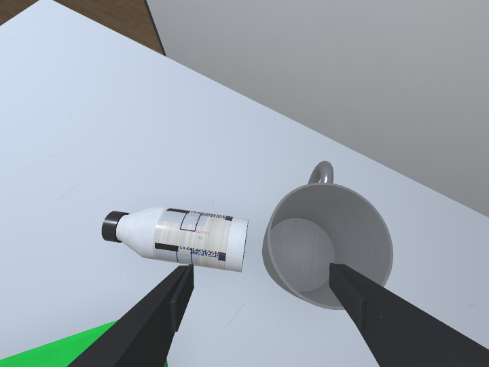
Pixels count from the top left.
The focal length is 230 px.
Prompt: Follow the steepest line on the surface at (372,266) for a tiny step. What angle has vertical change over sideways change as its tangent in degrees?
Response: Approximately 89 degrees.

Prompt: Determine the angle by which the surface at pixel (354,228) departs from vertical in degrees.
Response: Approximately 1 degree.

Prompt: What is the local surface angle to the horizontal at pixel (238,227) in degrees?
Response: Approximately 29 degrees.

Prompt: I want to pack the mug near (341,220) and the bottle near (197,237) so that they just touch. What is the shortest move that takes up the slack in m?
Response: Approximately 0.016 metres.

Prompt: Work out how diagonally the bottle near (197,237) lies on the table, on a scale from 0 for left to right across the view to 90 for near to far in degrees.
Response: Approximately 8 degrees.

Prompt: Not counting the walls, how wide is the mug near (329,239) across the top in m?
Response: Approximately 0.080 metres.

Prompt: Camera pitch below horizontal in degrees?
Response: Approximately 68 degrees.

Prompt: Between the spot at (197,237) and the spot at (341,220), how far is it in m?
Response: Approximately 0.131 metres.

